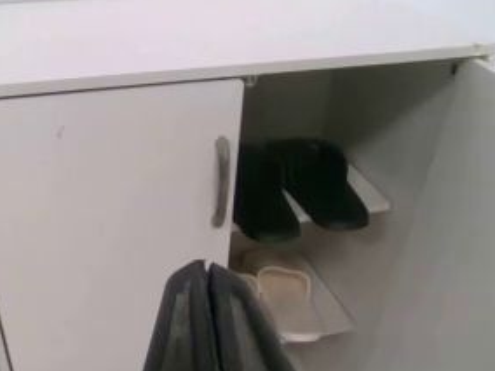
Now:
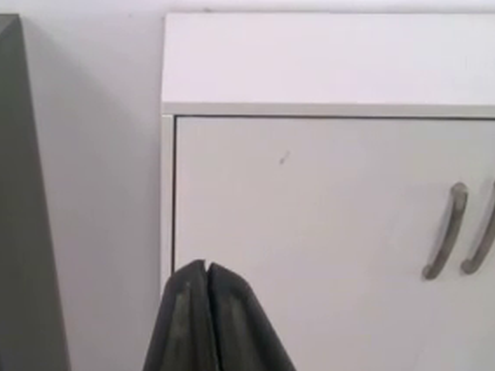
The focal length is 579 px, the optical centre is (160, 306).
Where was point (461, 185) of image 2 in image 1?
[222, 138]
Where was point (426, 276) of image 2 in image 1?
[214, 224]
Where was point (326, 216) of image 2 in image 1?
[114, 183]
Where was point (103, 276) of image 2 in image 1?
out of view
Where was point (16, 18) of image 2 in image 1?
out of view
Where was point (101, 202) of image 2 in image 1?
out of view
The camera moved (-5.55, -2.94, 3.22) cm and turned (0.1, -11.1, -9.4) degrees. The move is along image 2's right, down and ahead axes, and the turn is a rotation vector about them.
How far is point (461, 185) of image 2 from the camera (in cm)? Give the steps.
Match in image 1: (222, 138)
Lens distortion: small
Without the rotation = (222, 138) rotated by (-0.1, 11.1, 9.4) degrees = (367, 154)
Parallax in x = 367 - 461 = -94 px
Pixels from centre = 367 - 160 = 207 px
Depth = (focal length * move right - pixels from centre * move ahead) / parallax = (579 * (-5.55) - 207 * 3.22) / (-94) = (-3213.45 - 666.54) / (-94) = -3879.99 / (-94) = 41.3 cm
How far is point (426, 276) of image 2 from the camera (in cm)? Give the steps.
Match in image 1: (214, 224)
Lens distortion: small
Without the rotation = (214, 224) rotated by (-0.1, 11.1, 9.4) degrees = (344, 242)
Parallax in x = 344 - 426 = -82 px
Pixels from centre = 344 - 160 = 184 px
Depth = (focal length * move right - pixels from centre * move ahead) / parallax = (579 * (-5.55) - 184 * 3.22) / (-82) = (-3213.45 - 592.48) / (-82) = -3805.93 / (-82) = 46.4 cm
